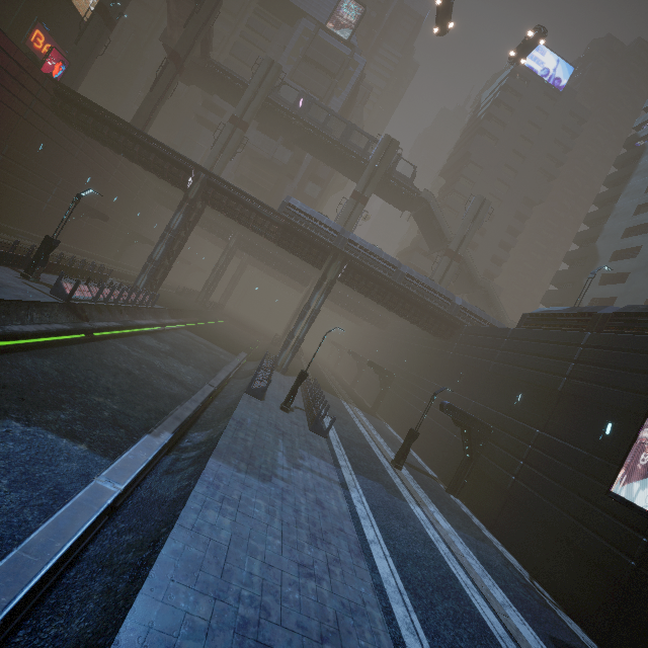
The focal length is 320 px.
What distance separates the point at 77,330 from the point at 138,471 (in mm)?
10119

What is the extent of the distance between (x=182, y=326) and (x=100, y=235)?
66.1 ft

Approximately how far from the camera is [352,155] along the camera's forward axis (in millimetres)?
41500

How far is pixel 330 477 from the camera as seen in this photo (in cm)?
1291

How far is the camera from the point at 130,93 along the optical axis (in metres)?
60.5

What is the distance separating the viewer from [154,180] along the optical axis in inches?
1692

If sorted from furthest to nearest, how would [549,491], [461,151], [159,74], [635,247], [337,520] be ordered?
[461,151] > [635,247] > [159,74] > [549,491] > [337,520]

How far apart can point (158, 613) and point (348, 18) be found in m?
76.5

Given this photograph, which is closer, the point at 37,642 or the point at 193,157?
the point at 37,642

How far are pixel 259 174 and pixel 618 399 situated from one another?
5153 centimetres

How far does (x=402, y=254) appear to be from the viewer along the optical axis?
63344 mm

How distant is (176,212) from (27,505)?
83.9 ft

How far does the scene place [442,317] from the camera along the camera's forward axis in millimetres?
29875

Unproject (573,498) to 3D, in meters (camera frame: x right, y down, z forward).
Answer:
(10.83, 7.58, 14.05)

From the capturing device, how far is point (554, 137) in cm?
5834

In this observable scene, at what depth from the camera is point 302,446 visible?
1459cm

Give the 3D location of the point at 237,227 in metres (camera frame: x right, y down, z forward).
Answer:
(-11.63, -12.99, 43.53)

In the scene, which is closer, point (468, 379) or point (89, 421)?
point (89, 421)

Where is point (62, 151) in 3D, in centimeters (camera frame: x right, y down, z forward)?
(-2374, -1566, 2939)

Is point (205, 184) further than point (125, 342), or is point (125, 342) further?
point (205, 184)

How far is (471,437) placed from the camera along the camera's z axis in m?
19.9

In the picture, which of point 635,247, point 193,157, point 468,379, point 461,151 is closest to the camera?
point 468,379

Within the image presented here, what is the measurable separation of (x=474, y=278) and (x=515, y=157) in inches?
1243
